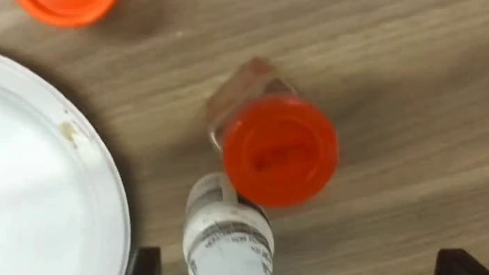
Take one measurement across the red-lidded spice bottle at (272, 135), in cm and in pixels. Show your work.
Physical size ≈ 4.0 cm
Opposite edges: (229, 179), (307, 101)
Size in the image = √((307 - 229)² + (179 - 101)²) = 110 px
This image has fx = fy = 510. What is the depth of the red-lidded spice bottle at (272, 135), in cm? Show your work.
Distance = focal length · physical size / size in the image = 510 · 4.0 / 110 = 18.5 cm
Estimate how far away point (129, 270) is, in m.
0.325
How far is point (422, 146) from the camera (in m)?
0.303
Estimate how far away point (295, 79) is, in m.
0.289
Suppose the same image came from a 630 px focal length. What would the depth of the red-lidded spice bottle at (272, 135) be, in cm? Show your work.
Distance = focal length · physical size / size in the image = 630 · 4.0 / 110 = 22.9 cm
